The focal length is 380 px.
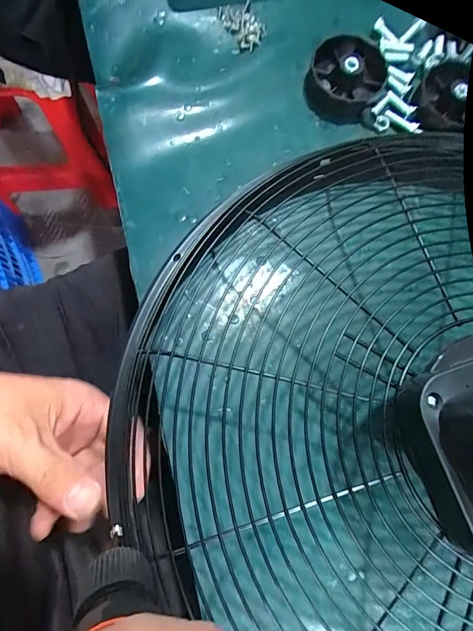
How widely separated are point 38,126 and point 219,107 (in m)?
1.046

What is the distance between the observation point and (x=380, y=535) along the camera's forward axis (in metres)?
0.196

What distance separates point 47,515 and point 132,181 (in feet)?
0.836

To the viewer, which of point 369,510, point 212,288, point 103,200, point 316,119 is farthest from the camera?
point 103,200

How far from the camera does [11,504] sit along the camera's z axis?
29.3cm

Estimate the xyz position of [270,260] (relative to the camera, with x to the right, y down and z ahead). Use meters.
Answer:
(0.027, -0.044, 0.305)

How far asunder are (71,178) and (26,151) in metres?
0.344

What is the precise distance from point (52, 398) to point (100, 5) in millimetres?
369

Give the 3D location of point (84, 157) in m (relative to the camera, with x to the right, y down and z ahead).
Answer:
(-0.355, -0.369, 0.893)

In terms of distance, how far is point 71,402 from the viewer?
0.259 meters

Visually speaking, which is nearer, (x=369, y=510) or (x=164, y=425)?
(x=369, y=510)

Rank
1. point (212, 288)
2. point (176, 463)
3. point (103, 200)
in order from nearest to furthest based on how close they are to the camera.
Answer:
1. point (176, 463)
2. point (212, 288)
3. point (103, 200)

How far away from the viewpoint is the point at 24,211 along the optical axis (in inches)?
41.24

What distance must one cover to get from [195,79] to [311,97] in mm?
106

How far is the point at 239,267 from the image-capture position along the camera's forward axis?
0.995ft

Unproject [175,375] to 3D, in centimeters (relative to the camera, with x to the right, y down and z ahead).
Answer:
(-4.4, 4.4, 28.0)

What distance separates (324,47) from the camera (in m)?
0.345

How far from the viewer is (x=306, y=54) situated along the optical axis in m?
0.371

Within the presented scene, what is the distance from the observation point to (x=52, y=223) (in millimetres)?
1061

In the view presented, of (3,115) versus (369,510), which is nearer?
(369,510)

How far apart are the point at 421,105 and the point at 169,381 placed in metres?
0.323

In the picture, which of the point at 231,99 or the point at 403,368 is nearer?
the point at 403,368

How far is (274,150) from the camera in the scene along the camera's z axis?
34.0 cm
